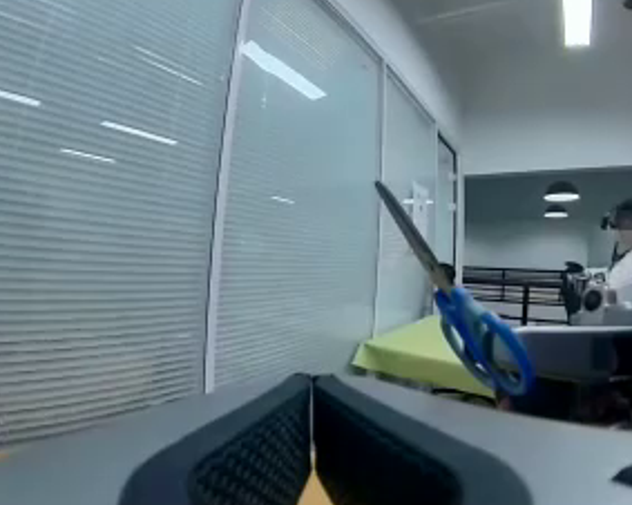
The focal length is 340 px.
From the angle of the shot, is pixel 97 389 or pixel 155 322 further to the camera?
pixel 155 322

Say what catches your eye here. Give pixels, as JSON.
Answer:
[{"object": "scissors", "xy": [476, 327]}]

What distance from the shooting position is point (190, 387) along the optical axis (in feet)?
3.02

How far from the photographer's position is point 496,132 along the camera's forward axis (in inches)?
134.20

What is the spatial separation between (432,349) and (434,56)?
102.98 inches

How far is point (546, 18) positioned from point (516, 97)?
91.2cm

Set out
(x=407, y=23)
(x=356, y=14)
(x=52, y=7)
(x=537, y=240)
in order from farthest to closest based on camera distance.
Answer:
1. (x=537, y=240)
2. (x=407, y=23)
3. (x=356, y=14)
4. (x=52, y=7)

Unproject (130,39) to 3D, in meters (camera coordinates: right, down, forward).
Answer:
(-0.474, -0.540, 0.688)

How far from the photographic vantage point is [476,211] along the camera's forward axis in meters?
4.96

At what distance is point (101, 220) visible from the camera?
2.286 feet

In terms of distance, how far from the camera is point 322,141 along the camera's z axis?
1381 mm

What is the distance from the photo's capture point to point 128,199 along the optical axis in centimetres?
74.7

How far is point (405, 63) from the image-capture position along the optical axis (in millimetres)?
2176

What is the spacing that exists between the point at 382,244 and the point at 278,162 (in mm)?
945

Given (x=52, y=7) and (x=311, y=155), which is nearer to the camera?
(x=52, y=7)

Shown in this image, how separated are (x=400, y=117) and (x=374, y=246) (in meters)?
0.93

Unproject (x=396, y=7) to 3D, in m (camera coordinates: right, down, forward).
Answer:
(0.608, -1.761, 2.052)

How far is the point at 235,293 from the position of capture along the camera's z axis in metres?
1.04
